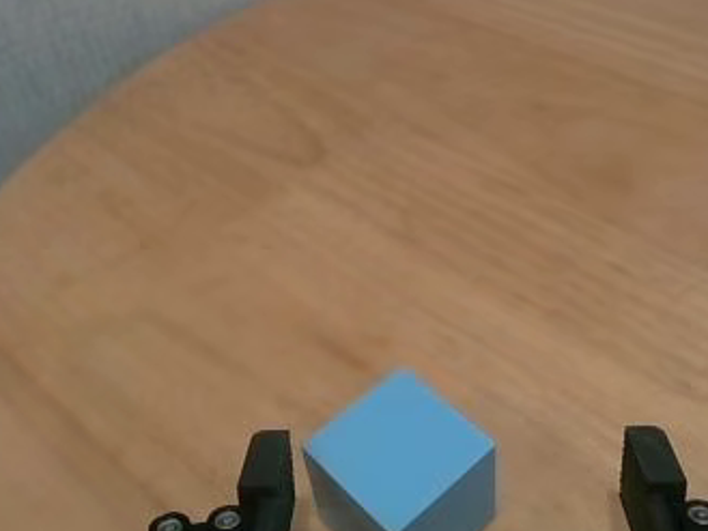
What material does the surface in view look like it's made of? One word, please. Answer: Wood
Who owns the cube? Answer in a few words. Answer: Can't tell from the photo
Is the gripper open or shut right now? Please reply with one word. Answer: Open
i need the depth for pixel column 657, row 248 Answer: approx. 254 mm
